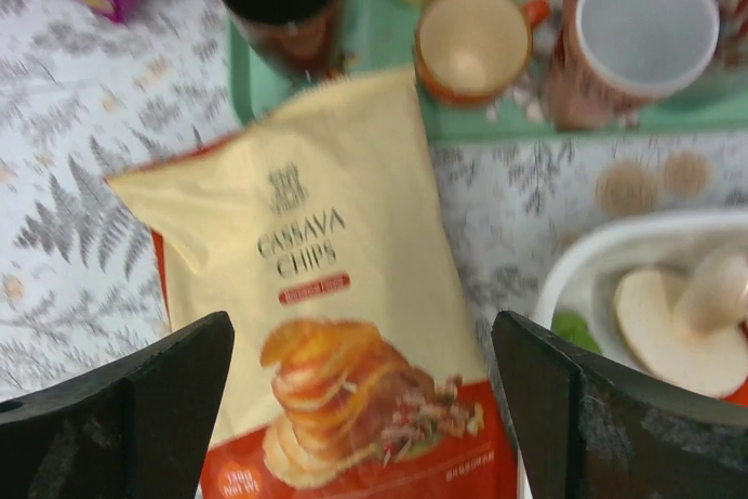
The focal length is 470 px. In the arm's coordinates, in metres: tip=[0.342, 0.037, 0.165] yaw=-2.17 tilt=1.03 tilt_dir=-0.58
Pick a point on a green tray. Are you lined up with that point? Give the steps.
Green tray: at (381, 22)
Spot straight below the gripper: (372, 329)
Error right in the image ≈ 0.007 m
Error up in the image ≈ 0.207 m
Image right, in the arm's axes = (cos(yaw), sin(yaw)) = (cos(-2.17), sin(-2.17)) = (-0.564, -0.826)
Image up, in the arm's axes = (-sin(yaw), cos(yaw)) = (0.826, -0.564)
Move = error right * image right + error up * image up = 0.007 * (-0.564, -0.826) + 0.207 * (0.826, -0.564) = (0.167, -0.123) m
Target = tip + move = (0.342, 0.037) + (0.167, -0.123) = (0.509, -0.086) m
Distance to move = sqrt(0.167^2 + (-0.123)^2) = 0.207 m
Lined up (within 0.02 m)? 0.207 >= 0.02, so no
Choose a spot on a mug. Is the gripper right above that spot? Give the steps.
Mug: at (635, 48)
Spot straight below the gripper: (372, 329)
Error right in the image ≈ 0.143 m
Error up in the image ≈ 0.147 m
Image right, in the arm's axes = (cos(yaw), sin(yaw)) = (cos(-2.17), sin(-2.17)) = (-0.564, -0.826)
Image up, in the arm's axes = (-sin(yaw), cos(yaw)) = (0.826, -0.564)
Move = error right * image right + error up * image up = 0.143 * (-0.564, -0.826) + 0.147 * (0.826, -0.564) = (0.041, -0.201) m
Target = tip + move = (0.342, 0.037) + (0.041, -0.201) = (0.383, -0.164) m
Distance to move = sqrt(0.041^2 + (-0.201)^2) = 0.205 m
Lined up (within 0.02 m)? 0.205 >= 0.02, so no
